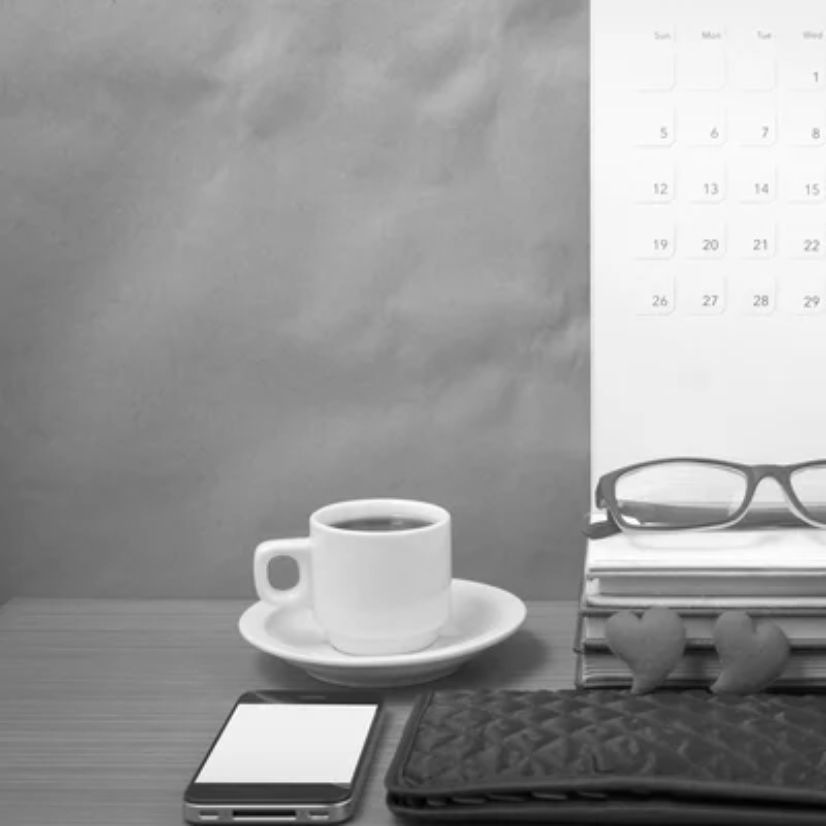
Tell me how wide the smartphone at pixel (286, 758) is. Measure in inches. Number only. 2.1
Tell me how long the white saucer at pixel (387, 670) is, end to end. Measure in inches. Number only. 4.6
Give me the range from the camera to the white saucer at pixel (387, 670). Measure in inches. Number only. 35.7
